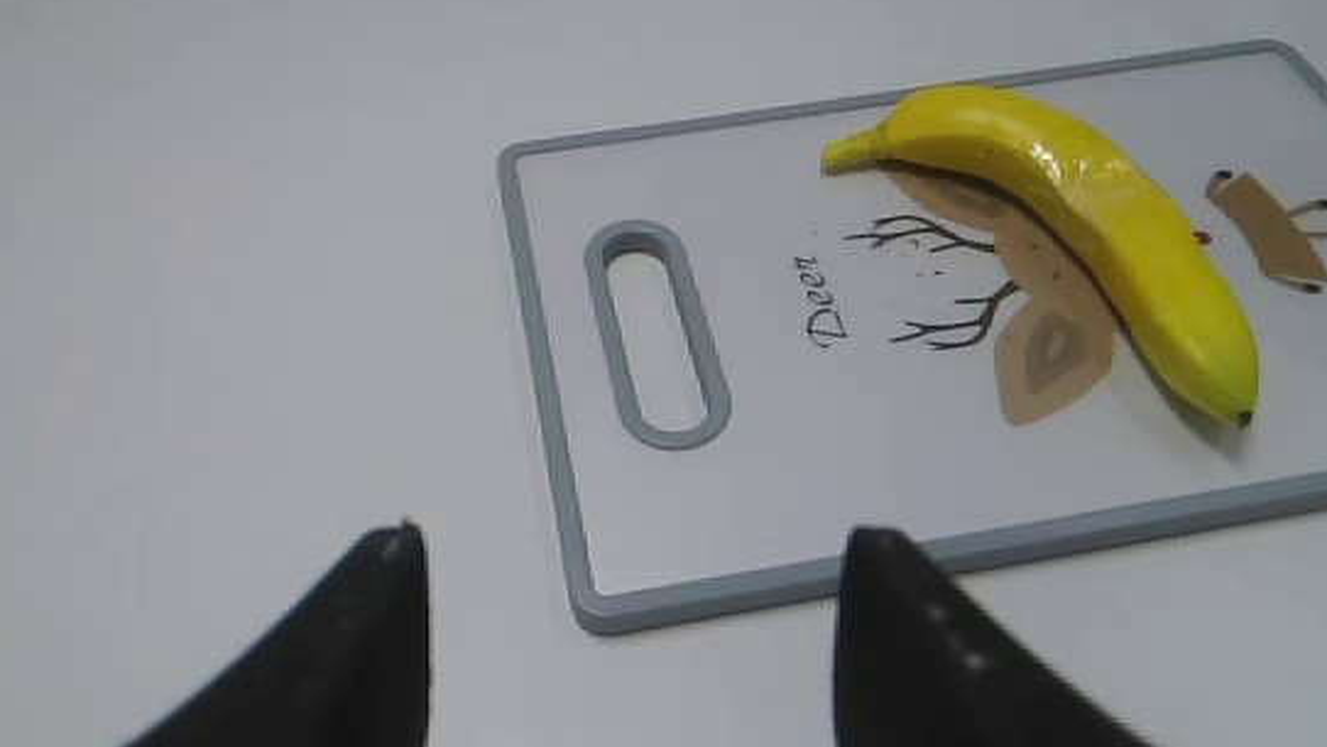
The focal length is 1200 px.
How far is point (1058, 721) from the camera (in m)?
0.08
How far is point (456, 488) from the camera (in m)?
0.41
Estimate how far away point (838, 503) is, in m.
0.40
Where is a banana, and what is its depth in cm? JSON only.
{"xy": [1012, 140], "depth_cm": 46.7}
